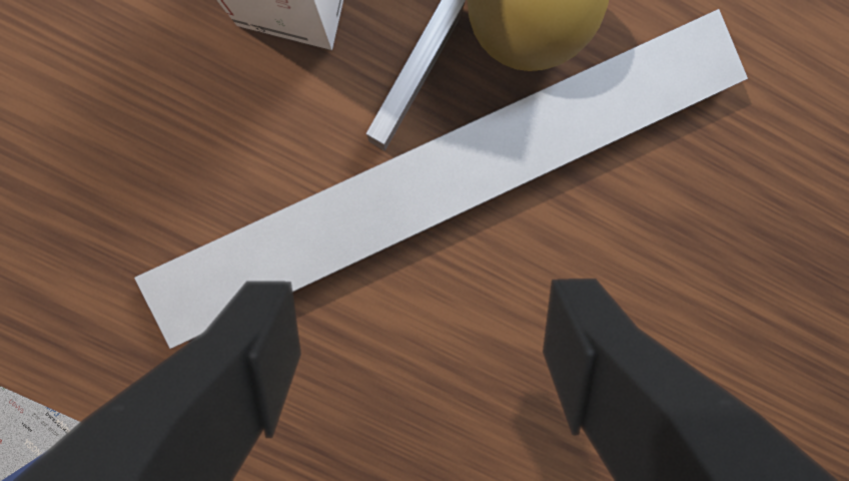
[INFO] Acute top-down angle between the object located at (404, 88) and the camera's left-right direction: 60°
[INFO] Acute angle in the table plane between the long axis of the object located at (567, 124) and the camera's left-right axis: 25°
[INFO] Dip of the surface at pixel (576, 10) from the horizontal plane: 37°
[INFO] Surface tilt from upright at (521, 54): 15°
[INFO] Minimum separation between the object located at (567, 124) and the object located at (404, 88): 0.3 inches
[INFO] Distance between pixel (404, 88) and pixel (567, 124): 2.9 inches
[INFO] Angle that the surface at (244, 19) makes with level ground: 90°
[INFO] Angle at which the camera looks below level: 86°
